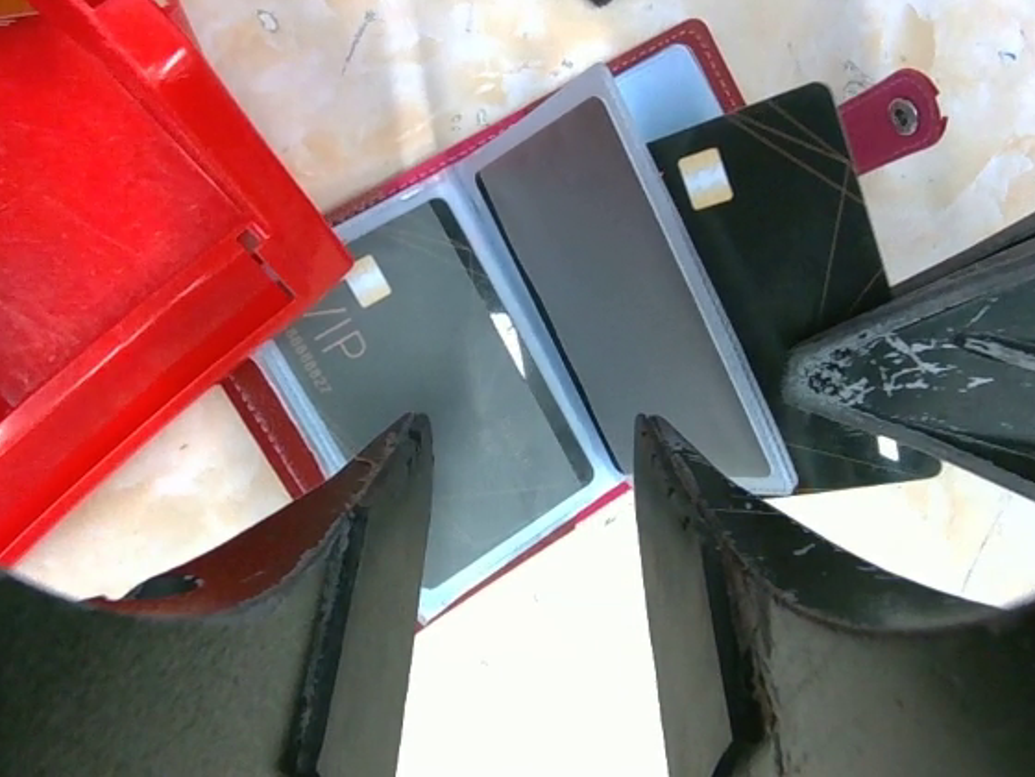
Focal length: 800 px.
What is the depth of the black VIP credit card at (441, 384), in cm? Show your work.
Physical span: about 5.4 cm
Endpoints: (341, 447), (517, 337)
Apparent span = sqrt((517 - 341)^2 + (447 - 337)^2) = 208 px
Depth = focal length * physical span / apparent span = 800 * 5.4 / 208 = 20.8 cm
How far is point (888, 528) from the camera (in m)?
0.245
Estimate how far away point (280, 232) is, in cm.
15.5
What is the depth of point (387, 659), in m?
0.101
